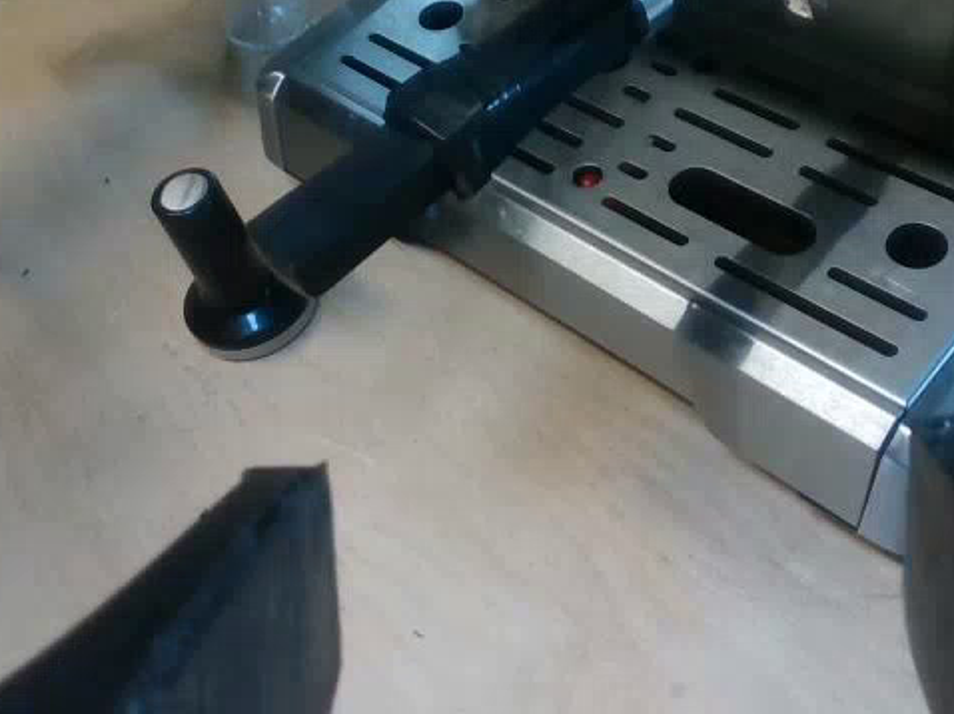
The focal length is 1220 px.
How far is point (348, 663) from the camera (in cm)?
38.6
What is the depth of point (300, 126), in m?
0.484
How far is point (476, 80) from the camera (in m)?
0.306
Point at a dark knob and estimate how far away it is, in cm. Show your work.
Pixel: (242, 310)
Opposite edges: (153, 191), (277, 348)
Size in pixels = sqrt((277 - 153)^2 + (348 - 191)^2) = 200 px
True size ≈ 7.4 cm
Distance from the camera = focal length * true size / size in pixels = 1220 * 7.4 / 200 = 45.1 cm
